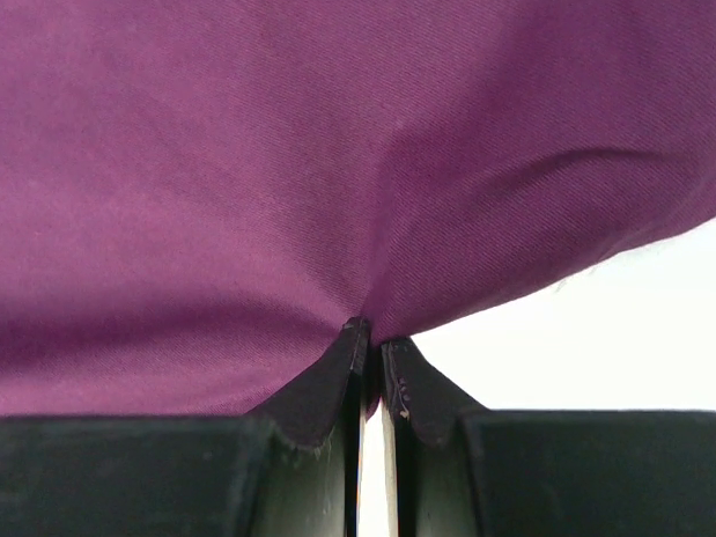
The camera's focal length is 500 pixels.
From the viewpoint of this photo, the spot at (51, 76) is 0.155 metres away.
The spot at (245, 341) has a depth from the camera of 0.185 metres.
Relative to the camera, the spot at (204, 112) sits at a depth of 0.156 metres.
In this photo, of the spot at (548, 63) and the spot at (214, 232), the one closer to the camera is the spot at (548, 63).
